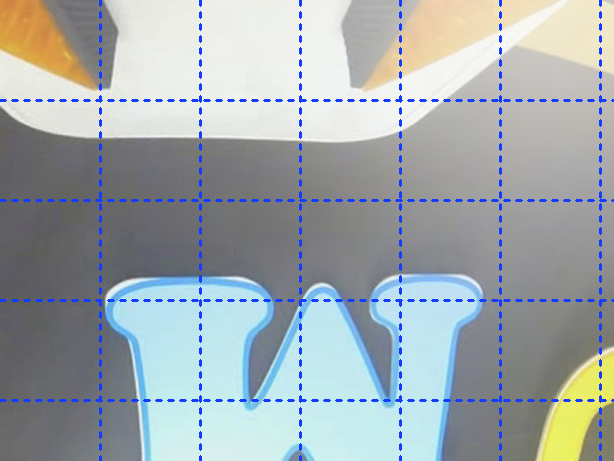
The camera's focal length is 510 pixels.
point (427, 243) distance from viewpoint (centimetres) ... 47.2
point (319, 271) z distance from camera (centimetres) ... 44.2
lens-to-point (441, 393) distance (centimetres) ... 44.4
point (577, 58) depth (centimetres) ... 61.0
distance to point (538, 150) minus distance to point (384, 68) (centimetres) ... 38.2
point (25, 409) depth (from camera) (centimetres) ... 38.7
